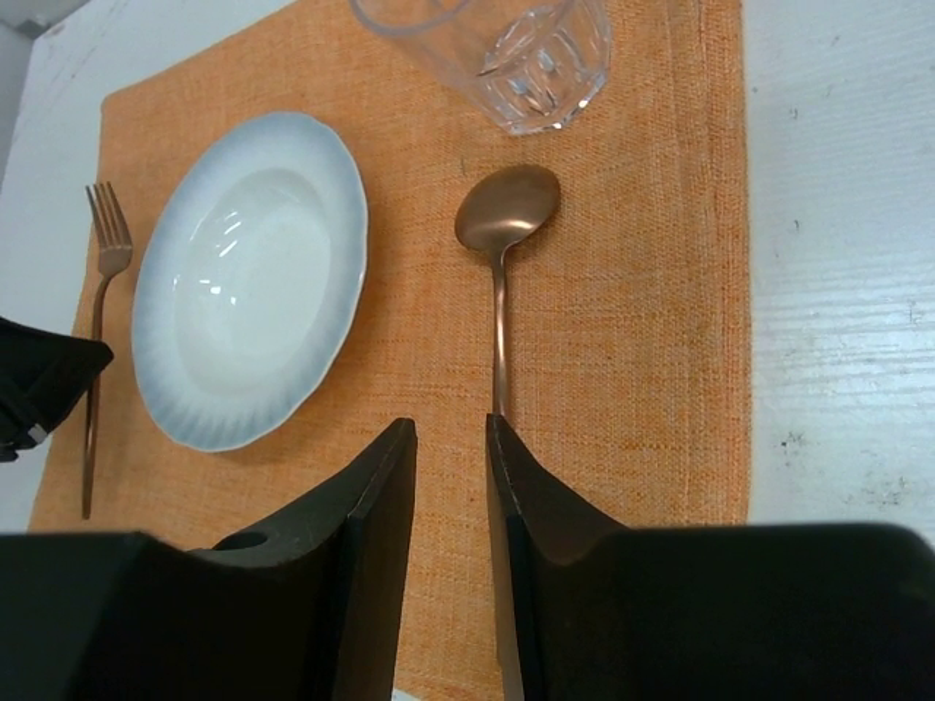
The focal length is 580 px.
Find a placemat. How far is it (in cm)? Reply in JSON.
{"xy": [631, 295], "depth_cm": 22.2}
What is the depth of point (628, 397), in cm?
21.5
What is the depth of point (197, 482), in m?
0.33
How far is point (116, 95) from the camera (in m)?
0.44
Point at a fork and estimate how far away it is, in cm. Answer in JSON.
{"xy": [114, 247], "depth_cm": 41.3}
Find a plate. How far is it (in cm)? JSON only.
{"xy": [244, 305], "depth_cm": 33.4}
